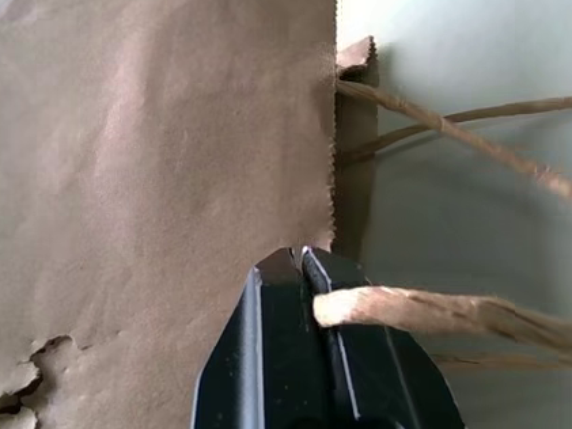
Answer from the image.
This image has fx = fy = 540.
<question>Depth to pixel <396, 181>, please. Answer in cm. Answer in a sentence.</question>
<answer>It's roughly 16.1 centimetres from the lens.</answer>
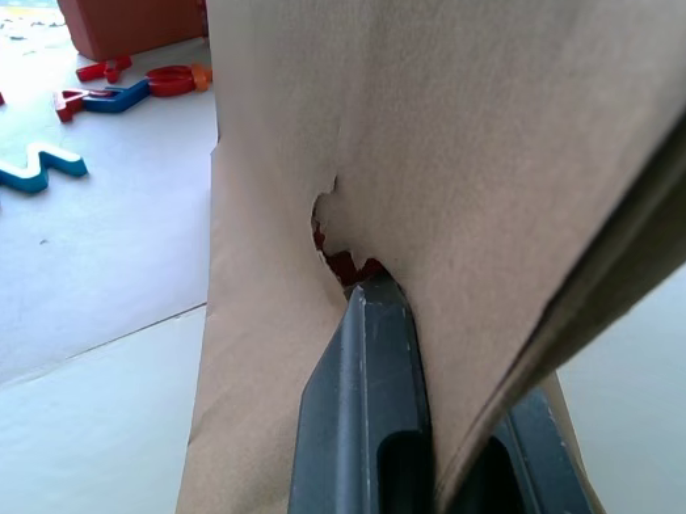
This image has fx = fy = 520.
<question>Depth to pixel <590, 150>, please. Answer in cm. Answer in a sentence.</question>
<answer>It's roughly 6.0 centimetres from the lens.</answer>
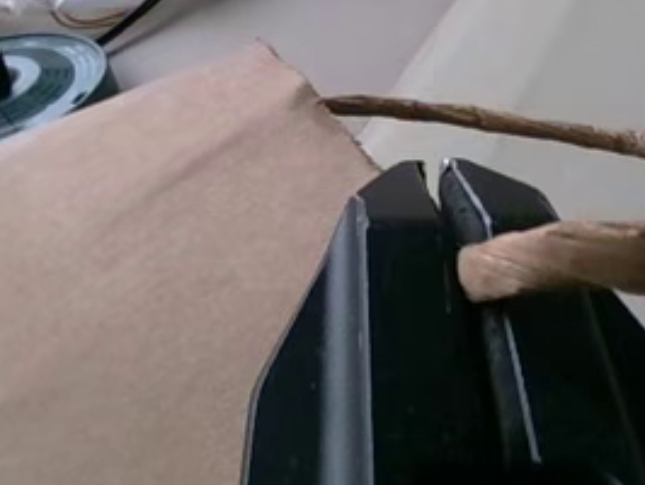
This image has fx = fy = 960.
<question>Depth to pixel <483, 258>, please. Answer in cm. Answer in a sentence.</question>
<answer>It's roughly 7.0 centimetres from the lens.</answer>
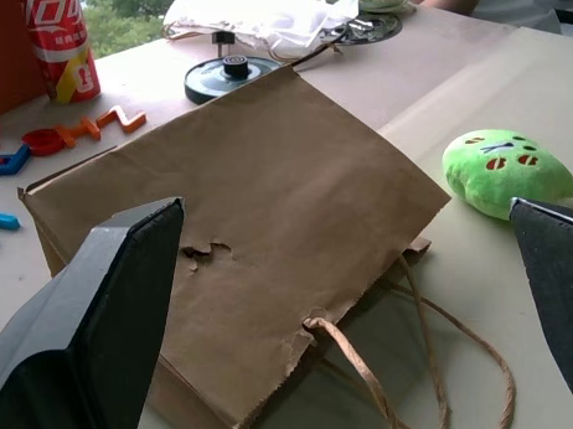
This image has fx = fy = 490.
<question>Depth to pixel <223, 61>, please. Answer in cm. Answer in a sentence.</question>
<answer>It's roughly 56.5 centimetres from the lens.</answer>
